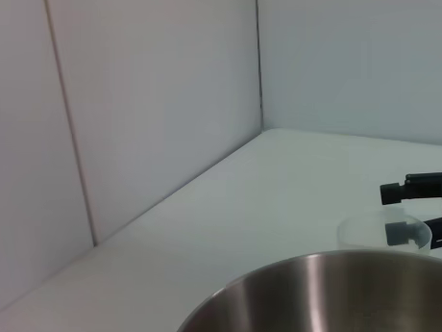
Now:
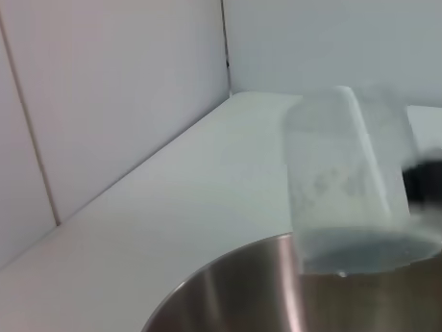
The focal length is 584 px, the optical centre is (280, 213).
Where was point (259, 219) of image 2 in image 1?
[287, 247]
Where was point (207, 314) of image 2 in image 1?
[237, 326]
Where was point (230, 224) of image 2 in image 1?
[259, 250]
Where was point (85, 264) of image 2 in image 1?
[121, 281]
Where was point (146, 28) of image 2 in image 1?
[189, 66]
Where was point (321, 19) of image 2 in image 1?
[353, 62]
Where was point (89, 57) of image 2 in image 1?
[136, 90]
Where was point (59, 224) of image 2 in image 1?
[96, 245]
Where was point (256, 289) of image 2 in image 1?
[283, 305]
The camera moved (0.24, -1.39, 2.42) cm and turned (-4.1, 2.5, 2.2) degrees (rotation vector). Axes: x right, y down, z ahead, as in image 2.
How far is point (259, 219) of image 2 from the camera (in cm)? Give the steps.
Match in image 1: (287, 247)
Lens distortion: small
Corrected for the turn = (287, 247) rotated by (4.1, -2.5, -2.2) degrees = (262, 205)
Disparity in y = 205 - 219 = -14 px
Pixels from centre = 205 - 213 = -8 px
Depth = (focal length · move down - pixels from centre · move ahead) / disparity = (584 · (-1.39) - (-8) · 2.42) / (-14) = (-811.76 - (-19.36)) / (-14) = -792.4 / (-14) = 56.6 cm
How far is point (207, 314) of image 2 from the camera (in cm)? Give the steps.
Match in image 1: (237, 326)
Lens distortion: small
Corrected for the turn = (237, 326) rotated by (4.1, -2.5, -2.2) degrees = (215, 286)
Disparity in y = 286 - 314 = -28 px
Pixels from centre = 286 - 213 = 73 px
Depth = (focal length · move down - pixels from centre · move ahead) / disparity = (584 · (-1.39) - 73 · 2.42) / (-28) = (-811.76 - 176.66) / (-28) = -988.42 / (-28) = 35.3 cm
